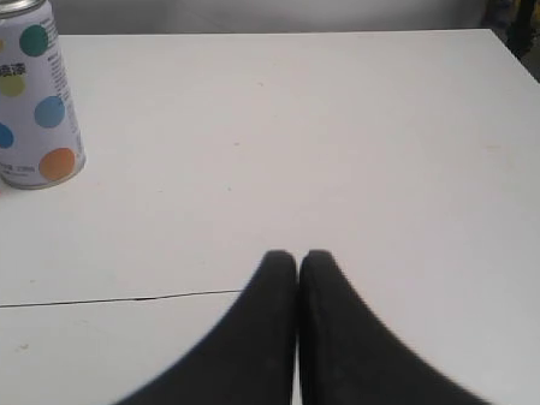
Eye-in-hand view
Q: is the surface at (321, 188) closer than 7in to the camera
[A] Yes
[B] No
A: [B] No
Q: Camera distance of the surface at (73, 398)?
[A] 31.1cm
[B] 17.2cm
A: [A] 31.1cm
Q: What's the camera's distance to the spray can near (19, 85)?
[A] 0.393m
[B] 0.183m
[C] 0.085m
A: [A] 0.393m
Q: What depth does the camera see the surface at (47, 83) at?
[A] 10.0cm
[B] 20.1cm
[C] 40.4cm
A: [C] 40.4cm
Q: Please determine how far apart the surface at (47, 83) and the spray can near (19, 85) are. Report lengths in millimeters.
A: 18mm.
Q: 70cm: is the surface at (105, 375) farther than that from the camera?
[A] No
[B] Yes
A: [A] No
